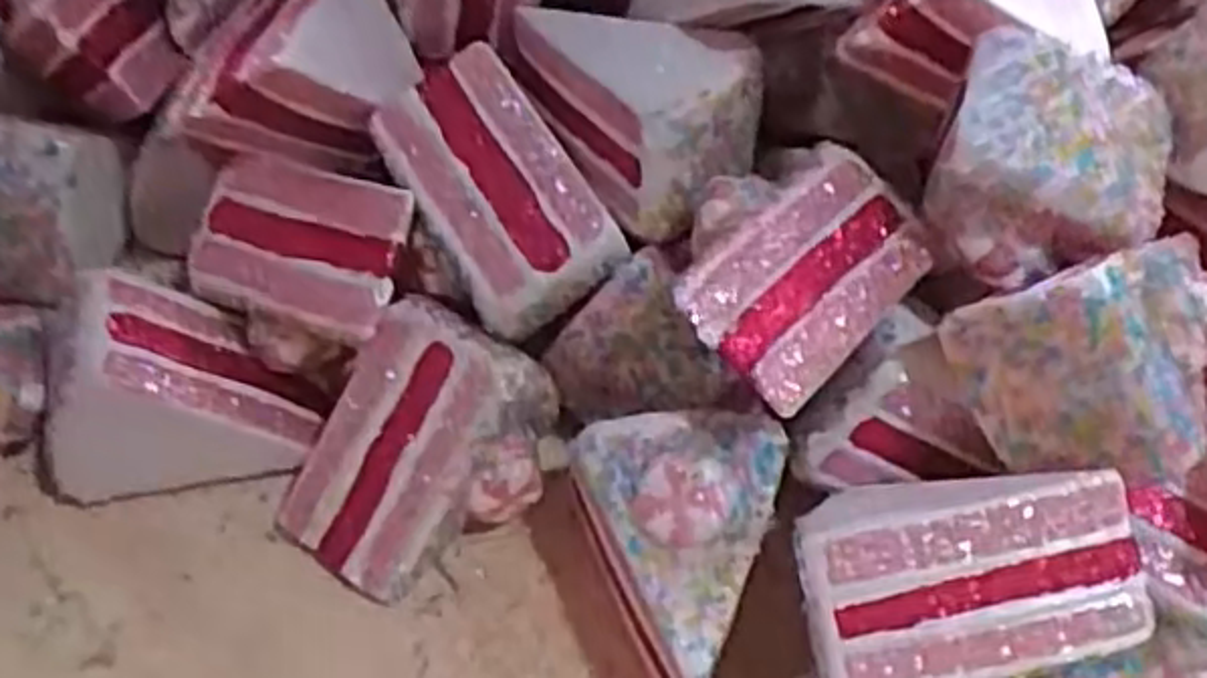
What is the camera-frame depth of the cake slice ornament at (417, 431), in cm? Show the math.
Edge pixels: (488, 334), (330, 572)
Actual size across the line of sight: about 9.1 cm
Size in pixels = sqrt((488 - 330)^2 + (572 - 334)^2) = 286 px
Focal length: about 1200 px
Depth = focal length * actual size / size in pixels = 1200 * 9.1 / 286 = 38.2 cm
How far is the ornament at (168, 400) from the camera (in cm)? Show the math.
Edge pixels: (46, 395), (325, 396)
Actual size across the line of sight: about 9.0 cm
Size in pixels = sqrt((325 - 46)^2 + (396 - 395)^2) = 279 px
Depth = focal length * actual size / size in pixels = 1200 * 9.0 / 279 = 38.7 cm
